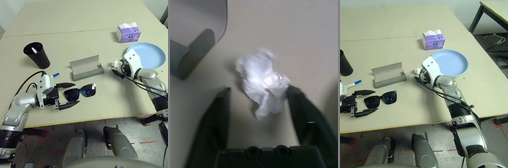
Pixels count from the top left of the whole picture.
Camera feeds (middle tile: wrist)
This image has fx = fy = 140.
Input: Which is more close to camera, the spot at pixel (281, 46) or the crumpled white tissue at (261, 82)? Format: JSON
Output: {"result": "crumpled white tissue at (261, 82)"}
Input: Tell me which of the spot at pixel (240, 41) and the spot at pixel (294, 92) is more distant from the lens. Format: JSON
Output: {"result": "spot at pixel (240, 41)"}
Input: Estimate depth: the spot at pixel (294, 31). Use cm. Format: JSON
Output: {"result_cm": 18.5}
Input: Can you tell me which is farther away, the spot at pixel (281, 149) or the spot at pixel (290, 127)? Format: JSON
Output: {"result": "spot at pixel (290, 127)"}
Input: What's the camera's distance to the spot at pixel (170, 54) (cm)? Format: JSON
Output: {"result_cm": 11.4}
